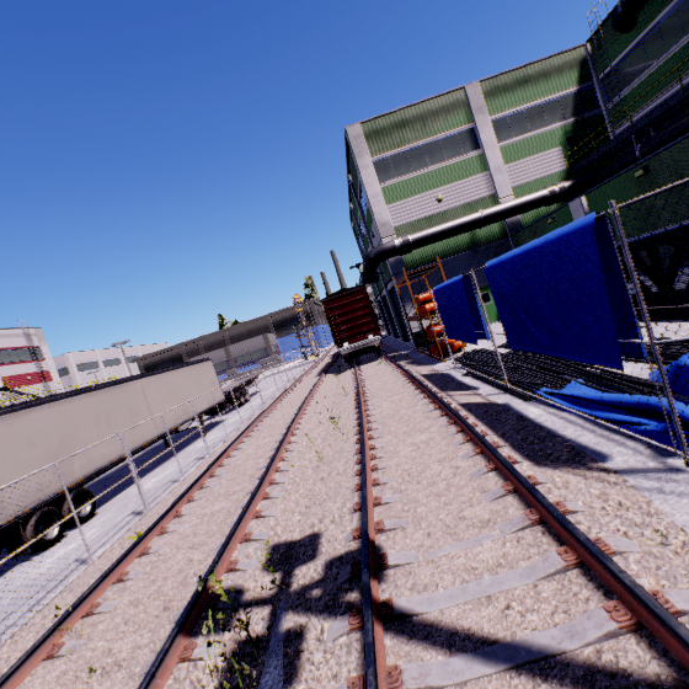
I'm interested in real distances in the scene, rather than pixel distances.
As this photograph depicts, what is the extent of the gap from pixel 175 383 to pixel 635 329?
19.0 meters

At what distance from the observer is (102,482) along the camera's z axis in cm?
1758

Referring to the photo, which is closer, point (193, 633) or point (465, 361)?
point (193, 633)

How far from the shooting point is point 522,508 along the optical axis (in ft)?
15.4

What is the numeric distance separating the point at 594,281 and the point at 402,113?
25.0 meters

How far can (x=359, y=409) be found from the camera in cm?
1174

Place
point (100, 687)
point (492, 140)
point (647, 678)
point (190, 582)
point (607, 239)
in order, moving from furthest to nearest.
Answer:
point (492, 140) → point (190, 582) → point (607, 239) → point (100, 687) → point (647, 678)

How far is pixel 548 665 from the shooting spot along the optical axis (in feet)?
9.31

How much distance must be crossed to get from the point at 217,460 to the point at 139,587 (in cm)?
571

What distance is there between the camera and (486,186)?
2555 centimetres

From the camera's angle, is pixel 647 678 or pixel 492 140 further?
pixel 492 140

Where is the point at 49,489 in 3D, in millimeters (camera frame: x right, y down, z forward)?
(-8317, 4080, 11238)

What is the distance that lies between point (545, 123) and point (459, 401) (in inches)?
956

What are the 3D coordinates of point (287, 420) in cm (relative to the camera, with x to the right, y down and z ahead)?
(-219, 291, 1520)

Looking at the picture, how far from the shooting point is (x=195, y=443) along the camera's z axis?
65.1 feet

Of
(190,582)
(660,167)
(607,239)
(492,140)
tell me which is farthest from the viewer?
(492,140)

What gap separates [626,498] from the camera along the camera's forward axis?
14.3 ft

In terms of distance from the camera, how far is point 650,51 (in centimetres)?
2098

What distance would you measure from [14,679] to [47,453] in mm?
8564

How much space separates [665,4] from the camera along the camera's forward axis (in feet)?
63.4

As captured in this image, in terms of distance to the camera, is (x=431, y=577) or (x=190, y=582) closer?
(x=431, y=577)

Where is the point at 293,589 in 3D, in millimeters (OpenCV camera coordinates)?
(-615, 2974, 4783)

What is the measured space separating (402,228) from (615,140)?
12.2 m
